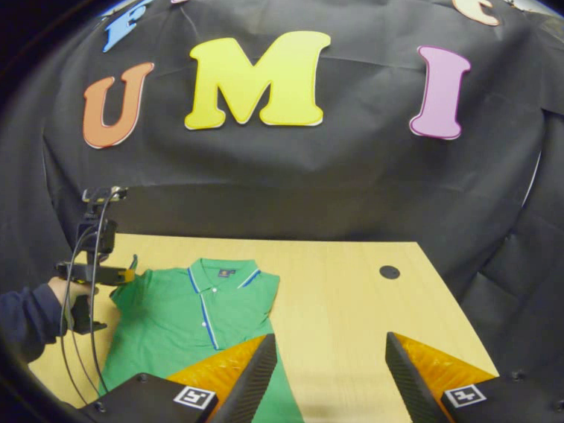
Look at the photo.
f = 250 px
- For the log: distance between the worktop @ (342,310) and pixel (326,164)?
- Somewhere around 15.2 inches.
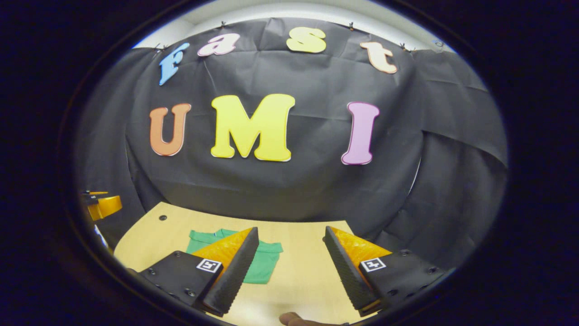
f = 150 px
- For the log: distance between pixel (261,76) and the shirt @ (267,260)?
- Somewhere around 33.0 inches.
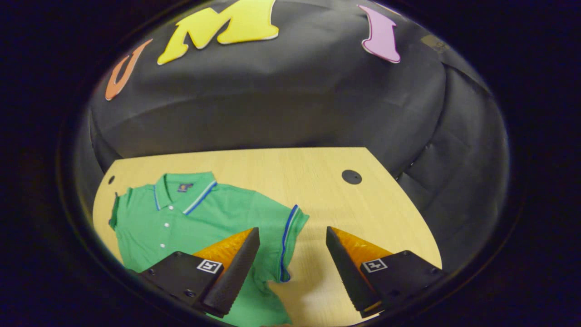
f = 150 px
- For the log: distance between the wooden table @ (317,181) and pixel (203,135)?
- Somewhere around 13.7 inches.
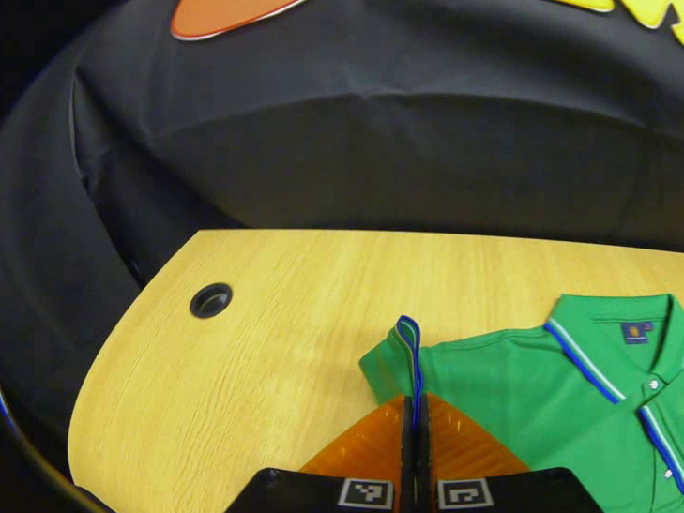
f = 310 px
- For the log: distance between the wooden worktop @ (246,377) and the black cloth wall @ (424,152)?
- Somewhere around 11.1 inches.
